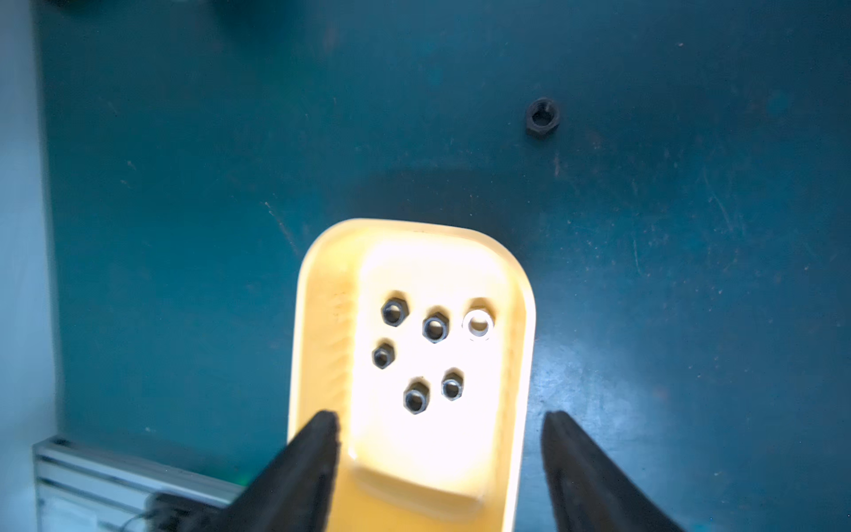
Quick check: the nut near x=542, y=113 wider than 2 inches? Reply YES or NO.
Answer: NO
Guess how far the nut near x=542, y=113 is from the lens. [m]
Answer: 0.228 metres
